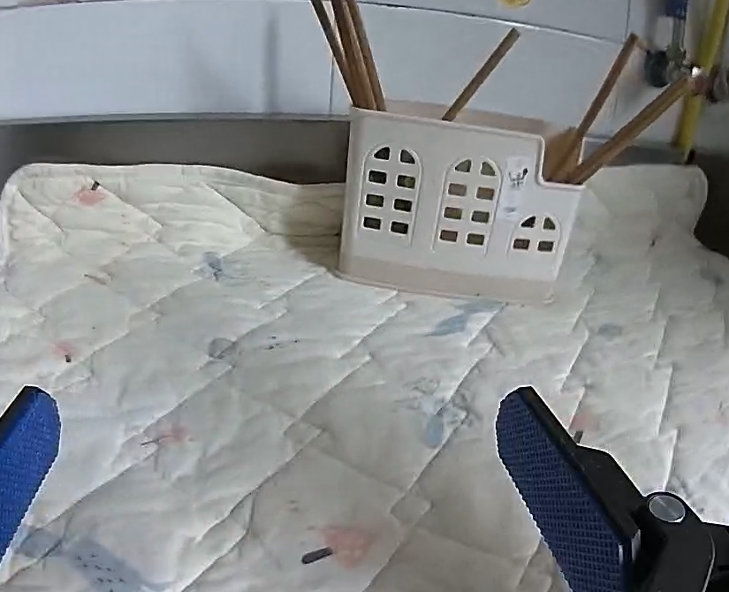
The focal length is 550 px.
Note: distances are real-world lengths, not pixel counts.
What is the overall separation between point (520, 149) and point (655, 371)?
201 millimetres

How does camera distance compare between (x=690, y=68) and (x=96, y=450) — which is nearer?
(x=96, y=450)

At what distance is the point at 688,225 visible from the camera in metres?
0.621

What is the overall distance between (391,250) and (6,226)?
0.345 meters

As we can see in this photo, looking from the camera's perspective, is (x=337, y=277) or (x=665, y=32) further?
(x=665, y=32)

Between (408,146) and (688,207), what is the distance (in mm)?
441

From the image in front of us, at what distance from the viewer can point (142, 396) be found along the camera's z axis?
0.302 meters

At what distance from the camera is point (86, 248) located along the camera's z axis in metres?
0.431

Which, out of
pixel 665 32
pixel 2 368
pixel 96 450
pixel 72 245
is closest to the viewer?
pixel 96 450

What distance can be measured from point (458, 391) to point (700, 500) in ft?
0.583

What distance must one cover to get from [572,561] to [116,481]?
23.3cm

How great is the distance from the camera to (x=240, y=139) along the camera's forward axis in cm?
46.0

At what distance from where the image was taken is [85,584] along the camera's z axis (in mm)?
191

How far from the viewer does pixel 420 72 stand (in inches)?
19.06

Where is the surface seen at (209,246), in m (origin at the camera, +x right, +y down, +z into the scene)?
(-0.135, -0.043, 0.464)

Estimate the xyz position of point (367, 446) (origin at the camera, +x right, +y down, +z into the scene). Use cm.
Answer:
(0.3, 8.3, 29.5)

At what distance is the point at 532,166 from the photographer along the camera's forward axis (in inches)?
15.49

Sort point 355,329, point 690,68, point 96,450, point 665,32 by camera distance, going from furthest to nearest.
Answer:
1. point 665,32
2. point 690,68
3. point 355,329
4. point 96,450

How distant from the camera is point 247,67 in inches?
17.51

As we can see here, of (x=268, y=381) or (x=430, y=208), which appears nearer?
(x=268, y=381)

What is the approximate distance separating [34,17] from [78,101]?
3.59 inches

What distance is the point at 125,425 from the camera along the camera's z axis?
27.9 cm

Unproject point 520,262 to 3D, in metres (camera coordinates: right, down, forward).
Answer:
(0.129, -0.025, 0.437)
